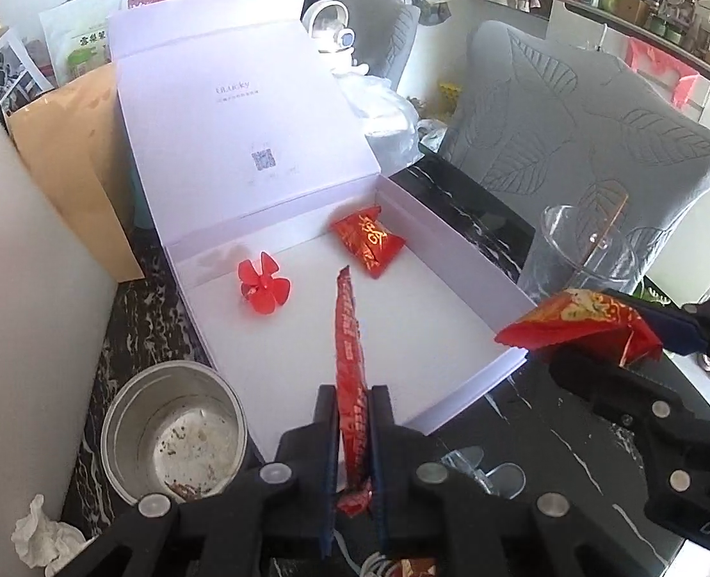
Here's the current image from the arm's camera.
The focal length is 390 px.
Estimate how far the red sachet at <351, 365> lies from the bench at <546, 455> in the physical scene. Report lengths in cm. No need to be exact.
I'd say 23 centimeters.

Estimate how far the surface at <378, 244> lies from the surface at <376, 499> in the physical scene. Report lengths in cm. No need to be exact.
I'd say 30 centimeters.

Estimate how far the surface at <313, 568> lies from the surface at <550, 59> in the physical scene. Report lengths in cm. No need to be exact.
I'd say 70 centimeters.

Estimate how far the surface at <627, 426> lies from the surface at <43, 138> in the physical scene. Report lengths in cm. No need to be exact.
I'd say 39 centimeters.

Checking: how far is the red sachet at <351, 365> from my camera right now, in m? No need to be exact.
Its depth is about 0.11 meters.

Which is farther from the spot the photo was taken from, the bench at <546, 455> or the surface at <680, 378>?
The surface at <680, 378> lies farther out.

